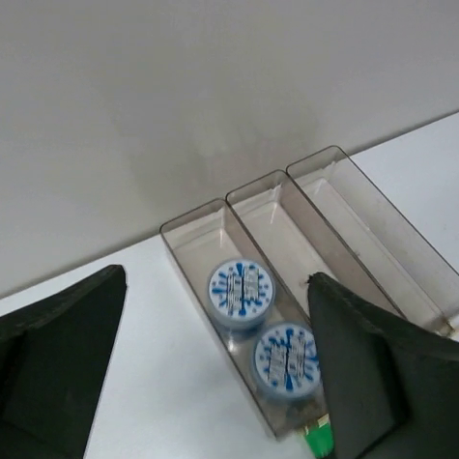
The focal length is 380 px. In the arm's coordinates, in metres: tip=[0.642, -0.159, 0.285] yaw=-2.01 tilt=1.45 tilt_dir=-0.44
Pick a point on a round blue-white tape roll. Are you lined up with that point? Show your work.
Round blue-white tape roll: at (242, 287)
Going straight down, the gripper lands at: (218, 395)
Offset right in the image ≈ 0.020 m
Offset up in the image ≈ 0.080 m
Image right, in the arm's axes = (cos(yaw), sin(yaw)) = (cos(-2.01), sin(-2.01)) = (-0.425, -0.905)
Image up, in the arm's axes = (-sin(yaw), cos(yaw)) = (0.905, -0.425)
Move = offset right · image right + offset up · image up = 0.020 · (-0.425, -0.905) + 0.080 · (0.905, -0.425) = (0.064, -0.052) m
Target = tip + move = (0.642, -0.159) + (0.064, -0.052) = (0.706, -0.211) m
Distance to move = √(0.064² + (-0.052)²) = 0.082 m
Lined up (within 0.02 m)? 0.082 ≥ 0.02, so no
